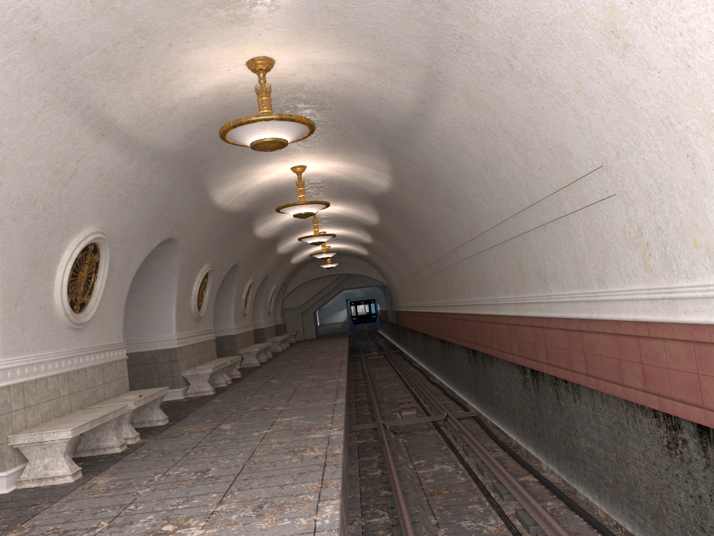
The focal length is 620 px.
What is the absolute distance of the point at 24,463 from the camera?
6063 mm

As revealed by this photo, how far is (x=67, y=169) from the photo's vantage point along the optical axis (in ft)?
20.5

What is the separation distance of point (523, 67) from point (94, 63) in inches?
141

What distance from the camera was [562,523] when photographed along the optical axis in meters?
6.13

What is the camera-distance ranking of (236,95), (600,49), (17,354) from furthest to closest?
(236,95)
(17,354)
(600,49)

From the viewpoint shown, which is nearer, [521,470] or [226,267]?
[521,470]

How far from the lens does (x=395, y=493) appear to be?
7.38 meters

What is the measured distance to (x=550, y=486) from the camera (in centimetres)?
707

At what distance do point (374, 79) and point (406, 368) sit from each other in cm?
1438

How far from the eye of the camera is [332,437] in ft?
21.4

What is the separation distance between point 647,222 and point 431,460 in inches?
242

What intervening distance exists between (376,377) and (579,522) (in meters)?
15.3

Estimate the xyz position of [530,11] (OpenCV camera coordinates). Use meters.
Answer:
(1.16, -1.72, 4.15)

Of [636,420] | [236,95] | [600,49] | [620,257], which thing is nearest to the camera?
[600,49]

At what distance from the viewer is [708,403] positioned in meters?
3.99

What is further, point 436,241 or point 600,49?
point 436,241

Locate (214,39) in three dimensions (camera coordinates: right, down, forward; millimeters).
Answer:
(-1341, -2148, 5817)

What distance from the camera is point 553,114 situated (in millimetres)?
4971

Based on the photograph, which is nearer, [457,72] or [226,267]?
[457,72]

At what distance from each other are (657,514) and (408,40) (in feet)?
15.0

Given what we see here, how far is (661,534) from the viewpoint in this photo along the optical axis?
5079mm

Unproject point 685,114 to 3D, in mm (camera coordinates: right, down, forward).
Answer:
(1881, -876, 3538)

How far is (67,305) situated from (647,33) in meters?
6.36
